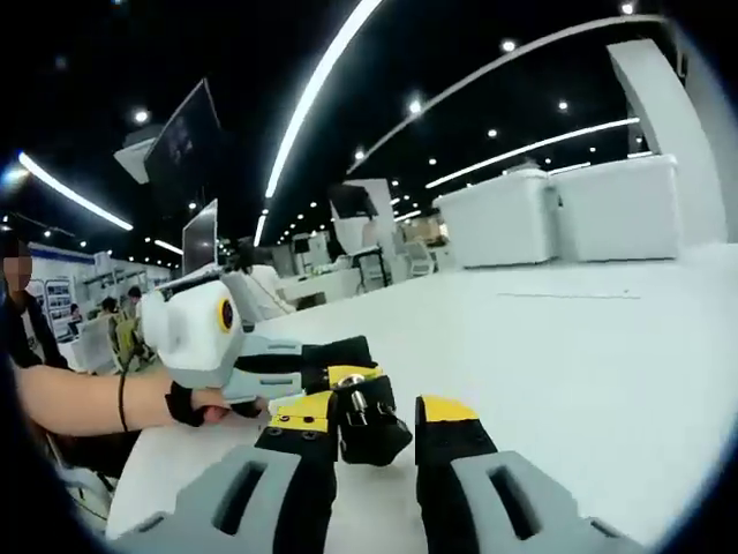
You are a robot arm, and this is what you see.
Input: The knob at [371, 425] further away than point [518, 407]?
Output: Nope.
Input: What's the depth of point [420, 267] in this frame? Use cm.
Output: Approximately 332.9 cm.
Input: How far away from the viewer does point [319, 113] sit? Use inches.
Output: Approximately 103.0 in.
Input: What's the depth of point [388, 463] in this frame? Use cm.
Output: Approximately 10.2 cm.
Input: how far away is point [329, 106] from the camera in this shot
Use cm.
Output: Approximately 251.7 cm.
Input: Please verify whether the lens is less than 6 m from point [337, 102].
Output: Yep.
